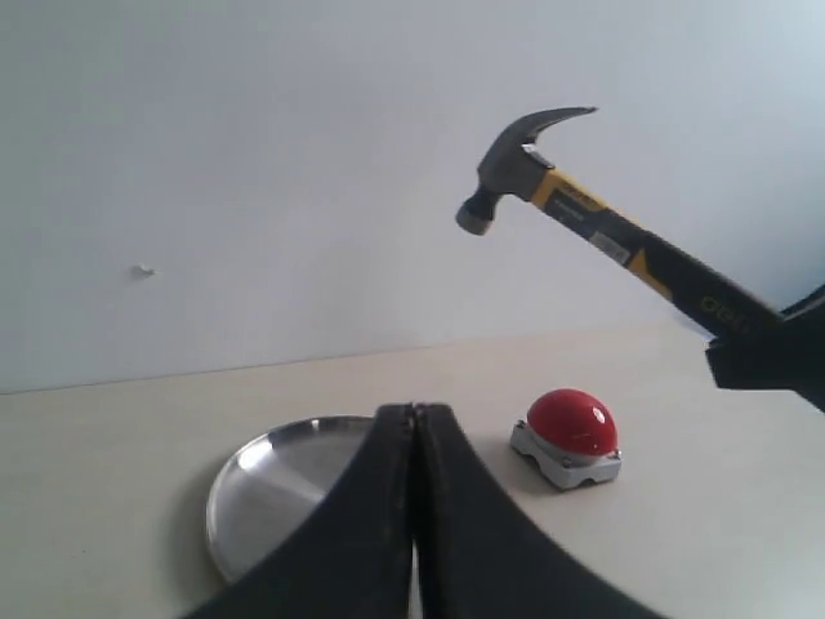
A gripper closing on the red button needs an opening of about 87 mm.
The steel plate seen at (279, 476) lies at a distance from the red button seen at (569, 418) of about 288 mm.
